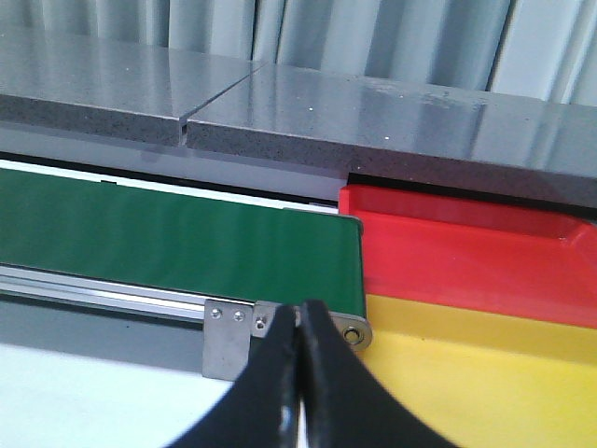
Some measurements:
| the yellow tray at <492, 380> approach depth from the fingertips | 196 mm |
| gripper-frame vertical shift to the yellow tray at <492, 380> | down by 178 mm |
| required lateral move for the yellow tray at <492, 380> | right |
